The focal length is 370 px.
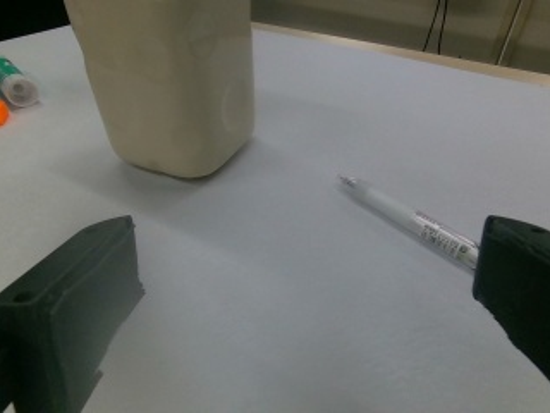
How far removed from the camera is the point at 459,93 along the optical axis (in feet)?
1.098

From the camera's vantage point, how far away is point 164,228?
0.204 m

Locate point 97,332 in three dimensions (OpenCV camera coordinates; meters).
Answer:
(-0.034, 0.024, 0.071)

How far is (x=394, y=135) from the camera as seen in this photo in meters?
0.279

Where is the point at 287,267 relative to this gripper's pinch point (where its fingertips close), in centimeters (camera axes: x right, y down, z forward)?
(-0.1, 2.3, 6.8)

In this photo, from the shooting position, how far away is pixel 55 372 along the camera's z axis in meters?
0.060

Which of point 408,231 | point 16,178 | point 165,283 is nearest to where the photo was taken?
point 165,283

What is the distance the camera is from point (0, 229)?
0.203 m

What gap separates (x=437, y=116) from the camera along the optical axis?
0.300 meters

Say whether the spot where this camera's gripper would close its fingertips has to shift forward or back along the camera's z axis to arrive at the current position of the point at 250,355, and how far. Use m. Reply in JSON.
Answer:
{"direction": "forward", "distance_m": 0.034}

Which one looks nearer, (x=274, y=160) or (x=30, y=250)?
(x=30, y=250)

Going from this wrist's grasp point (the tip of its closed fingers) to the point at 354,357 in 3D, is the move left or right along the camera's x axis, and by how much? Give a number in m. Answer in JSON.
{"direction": "right", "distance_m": 0.024}

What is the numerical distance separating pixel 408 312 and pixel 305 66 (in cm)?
29.9

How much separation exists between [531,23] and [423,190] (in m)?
1.338

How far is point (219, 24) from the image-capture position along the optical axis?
0.625ft

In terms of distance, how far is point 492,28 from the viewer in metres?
1.227

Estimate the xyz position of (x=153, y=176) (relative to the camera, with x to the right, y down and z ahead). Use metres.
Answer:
(-0.078, -0.019, 0.240)

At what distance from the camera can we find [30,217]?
0.210 metres

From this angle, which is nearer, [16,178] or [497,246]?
[497,246]

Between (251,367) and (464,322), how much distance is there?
0.091m

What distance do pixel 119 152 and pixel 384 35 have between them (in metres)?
1.405

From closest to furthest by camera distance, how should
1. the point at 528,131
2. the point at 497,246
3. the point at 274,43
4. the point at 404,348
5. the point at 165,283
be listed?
the point at 497,246
the point at 404,348
the point at 165,283
the point at 528,131
the point at 274,43

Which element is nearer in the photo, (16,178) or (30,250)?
(30,250)

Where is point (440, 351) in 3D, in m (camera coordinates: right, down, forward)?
(0.065, 0.057, 0.147)

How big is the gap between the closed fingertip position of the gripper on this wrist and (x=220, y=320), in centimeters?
7.0

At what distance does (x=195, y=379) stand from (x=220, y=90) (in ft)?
0.481

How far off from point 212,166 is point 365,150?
0.108 m
